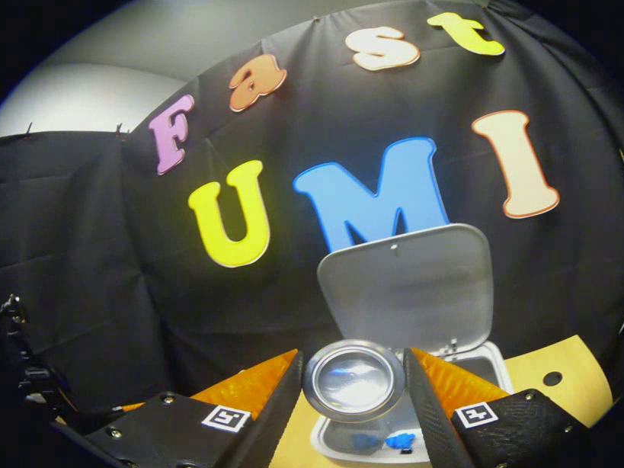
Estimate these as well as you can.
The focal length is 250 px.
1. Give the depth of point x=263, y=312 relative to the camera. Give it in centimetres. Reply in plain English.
Point x=263, y=312 appears at a camera distance of 67.2 centimetres.
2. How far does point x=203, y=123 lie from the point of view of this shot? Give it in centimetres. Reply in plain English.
Point x=203, y=123 lies at roughly 68.0 centimetres from the camera.
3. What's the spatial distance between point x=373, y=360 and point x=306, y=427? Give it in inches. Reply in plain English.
Taking depth into account, point x=373, y=360 and point x=306, y=427 are 20.2 inches apart.
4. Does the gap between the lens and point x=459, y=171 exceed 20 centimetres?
yes
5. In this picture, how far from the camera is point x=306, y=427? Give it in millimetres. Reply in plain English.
The distance from the camera to point x=306, y=427 is 400 millimetres.
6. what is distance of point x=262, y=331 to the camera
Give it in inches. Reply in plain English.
Relative to the camera, point x=262, y=331 sits at a depth of 27.0 inches.
